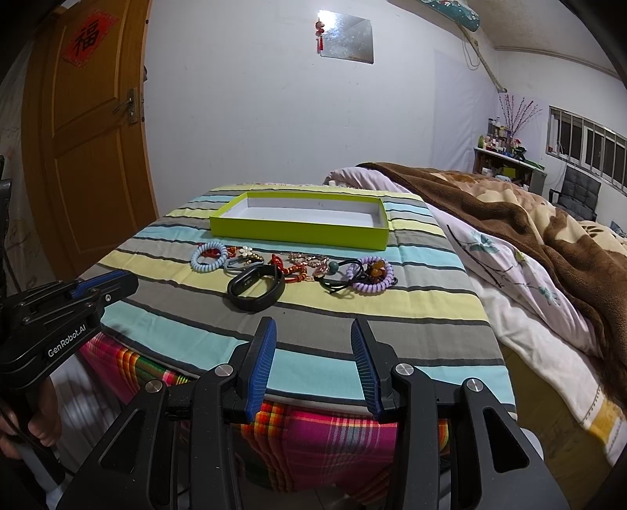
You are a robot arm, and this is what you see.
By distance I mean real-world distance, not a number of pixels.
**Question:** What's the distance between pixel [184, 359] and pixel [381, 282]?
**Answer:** Somewhere around 21.1 cm.

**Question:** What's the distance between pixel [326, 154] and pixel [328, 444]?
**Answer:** Somewhere around 161.5 cm.

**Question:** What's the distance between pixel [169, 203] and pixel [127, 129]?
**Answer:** Somewhere around 63.8 cm.

